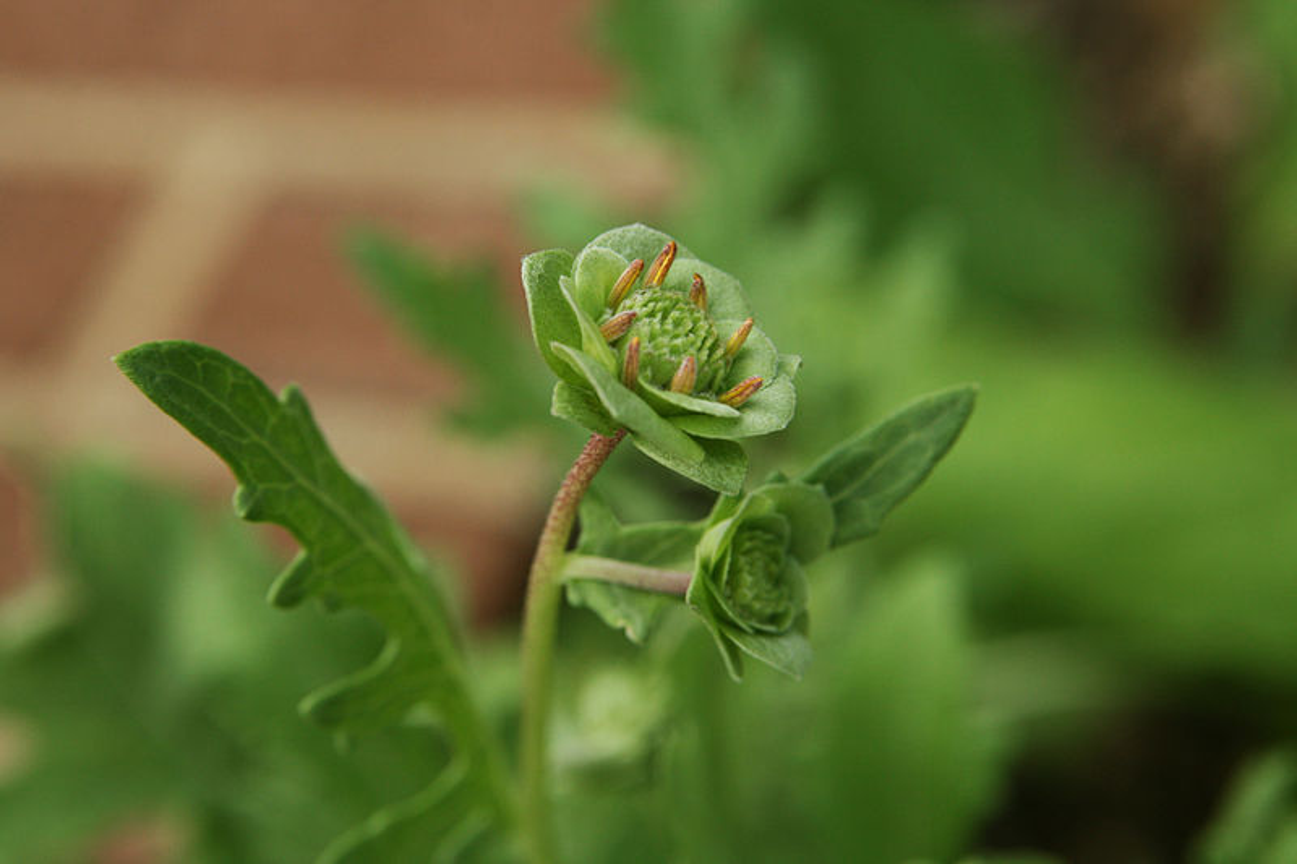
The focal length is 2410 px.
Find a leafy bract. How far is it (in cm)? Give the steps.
Location: (339, 581)
Edge pixels: (188, 342), (480, 829)
Span in the image = sqrt((480 - 188)^2 + (829 - 342)^2) = 568 px
Real span ≈ 4.2 cm
Depth = focal length * real span / span in the image = 2410 * 4.2 / 568 = 17.8 cm
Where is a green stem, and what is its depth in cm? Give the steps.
Location: (545, 647)
Edge pixels: (532, 861), (590, 436)
Span in the image = sqrt((590 - 532)^2 + (861 - 436)^2) = 429 px
Real span ≈ 3.1 cm
Depth = focal length * real span / span in the image = 2410 * 3.1 / 429 = 17.4 cm
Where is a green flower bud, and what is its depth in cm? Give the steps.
Location: (659, 352)
Edge pixels: (532, 255), (766, 433)
Span in the image = sqrt((766 - 532)^2 + (433 - 255)^2) = 294 px
Real span ≈ 1.9 cm
Depth = focal length * real span / span in the image = 2410 * 1.9 / 294 = 15.6 cm
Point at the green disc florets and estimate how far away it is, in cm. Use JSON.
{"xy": [673, 339], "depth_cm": 15.6}
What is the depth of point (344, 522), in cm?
17.8
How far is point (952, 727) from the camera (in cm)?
21.9
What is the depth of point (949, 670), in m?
0.22
